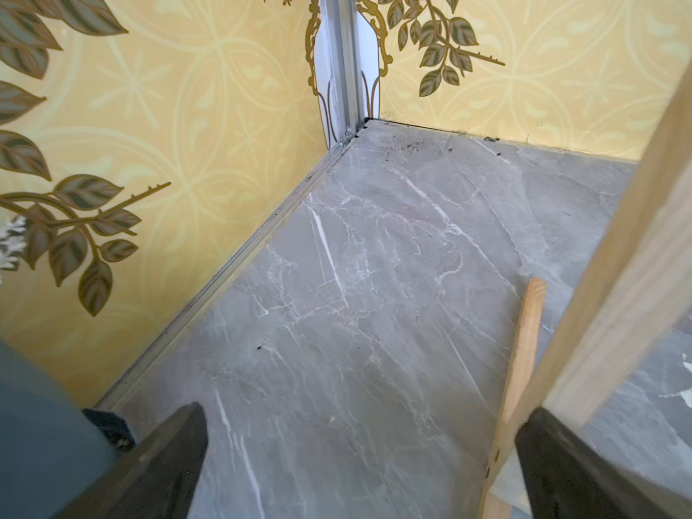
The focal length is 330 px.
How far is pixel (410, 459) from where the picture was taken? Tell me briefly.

From the viewpoint of this photo, pixel (410, 459) is 8.1 in away.

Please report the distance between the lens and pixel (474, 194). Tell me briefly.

From where the picture was taken, pixel (474, 194) is about 14.2 in away.

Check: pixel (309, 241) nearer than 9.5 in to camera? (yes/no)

No.

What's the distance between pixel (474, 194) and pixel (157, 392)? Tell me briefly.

A string stretched from pixel (474, 194) to pixel (157, 392) would measure 13.5 in.

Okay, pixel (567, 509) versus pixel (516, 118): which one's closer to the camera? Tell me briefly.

Of pixel (567, 509) and pixel (516, 118), the one in front from the camera's view is pixel (567, 509).

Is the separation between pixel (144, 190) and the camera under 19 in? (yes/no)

Yes.

